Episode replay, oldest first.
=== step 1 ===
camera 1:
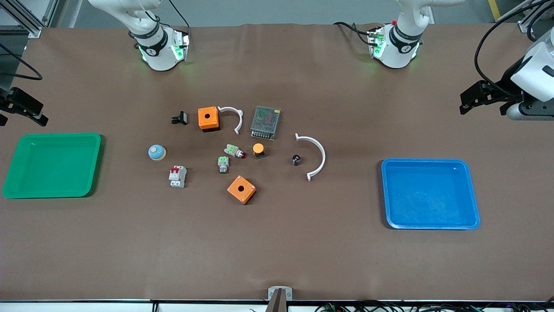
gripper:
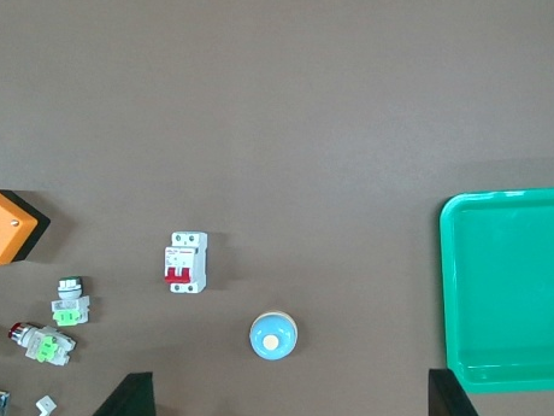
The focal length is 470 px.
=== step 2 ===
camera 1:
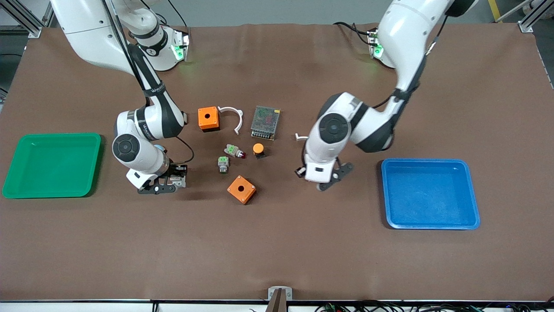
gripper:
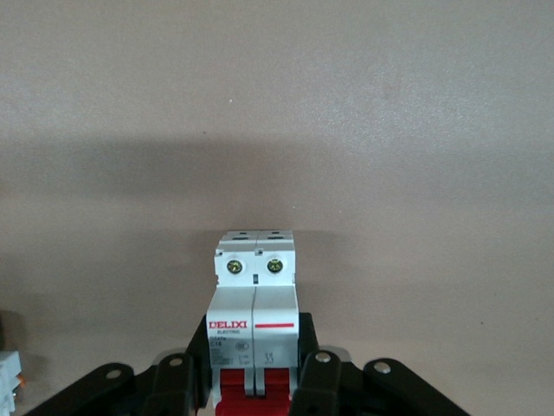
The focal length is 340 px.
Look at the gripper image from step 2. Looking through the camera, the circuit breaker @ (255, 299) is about 0.141 m away.
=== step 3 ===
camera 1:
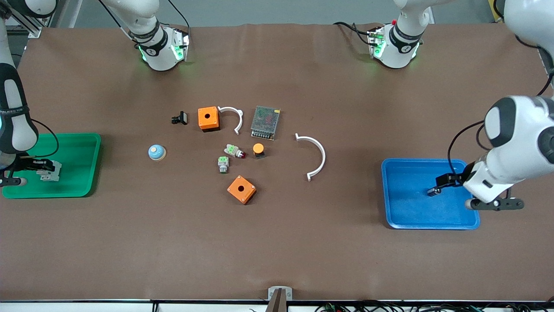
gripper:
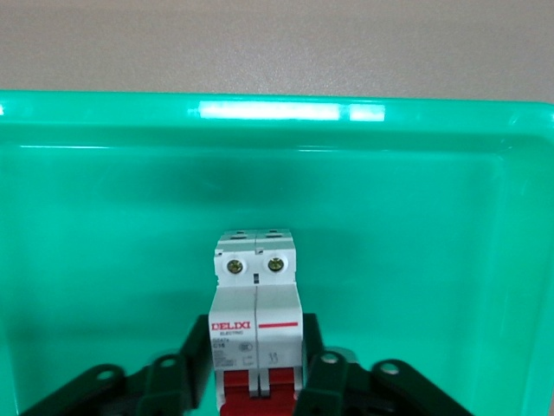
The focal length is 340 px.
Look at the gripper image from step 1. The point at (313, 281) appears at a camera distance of 0.639 m.
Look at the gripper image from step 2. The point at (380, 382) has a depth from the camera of 0.101 m.
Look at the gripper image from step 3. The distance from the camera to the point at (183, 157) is 0.177 m.
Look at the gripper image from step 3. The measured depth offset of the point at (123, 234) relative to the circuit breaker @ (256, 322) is 0.054 m.
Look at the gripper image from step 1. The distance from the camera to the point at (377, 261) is 0.628 m.
